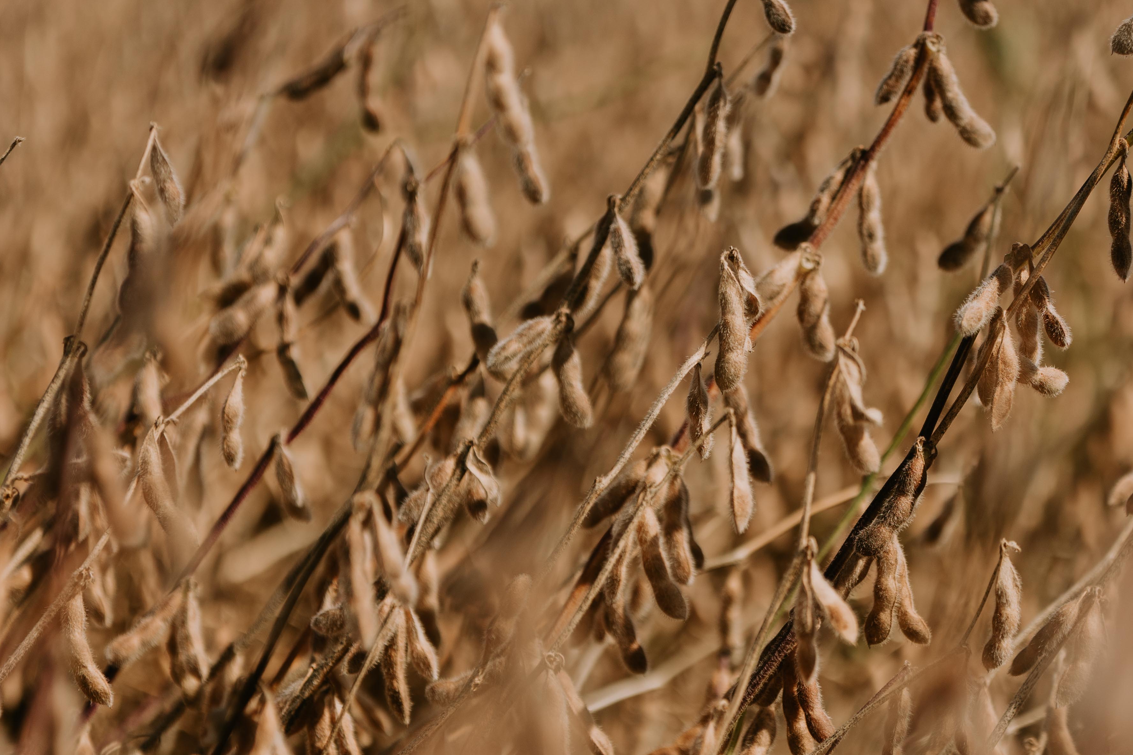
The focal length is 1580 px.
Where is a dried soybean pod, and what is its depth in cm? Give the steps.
Pixel: (1003, 610)
Opposite edges: (994, 669), (1012, 542)
Apparent size = √((1012 - 994)² + (669 - 542)²) = 128 px
True size ≈ 4.3 cm
Distance from the camera = focal length × true size / apparent size = 1580 × 4.3 / 128 = 53.1 cm
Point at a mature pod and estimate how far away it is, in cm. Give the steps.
Pixel: (732, 321)
Opposite edges: (730, 389), (732, 246)
Apparent size = √((732 - 730)² + (389 - 246)²) = 143 px
True size ≈ 4.7 cm
Distance from the camera = focal length × true size / apparent size = 1580 × 4.7 / 143 = 51.9 cm
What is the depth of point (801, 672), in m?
0.524
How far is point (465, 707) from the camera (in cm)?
56.0
